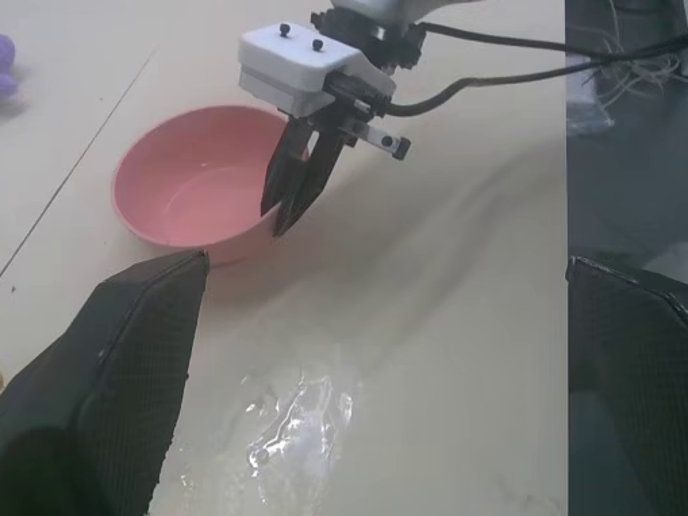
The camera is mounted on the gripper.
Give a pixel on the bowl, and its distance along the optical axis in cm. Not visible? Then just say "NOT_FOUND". (193,193), 38.7 cm
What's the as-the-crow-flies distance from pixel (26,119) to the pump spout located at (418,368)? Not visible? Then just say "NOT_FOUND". NOT_FOUND
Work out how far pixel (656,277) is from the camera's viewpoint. 8.2 cm, roughly.
